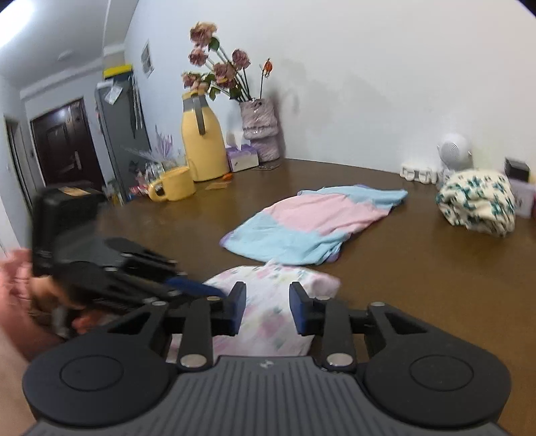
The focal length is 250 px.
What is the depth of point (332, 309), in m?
0.09
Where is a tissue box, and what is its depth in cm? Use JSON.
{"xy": [241, 159], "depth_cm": 84.1}
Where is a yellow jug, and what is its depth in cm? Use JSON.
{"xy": [203, 143], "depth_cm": 76.2}
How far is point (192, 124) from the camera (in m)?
0.73
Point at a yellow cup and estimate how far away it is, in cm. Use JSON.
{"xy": [177, 182], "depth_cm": 67.5}
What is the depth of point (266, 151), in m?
0.90
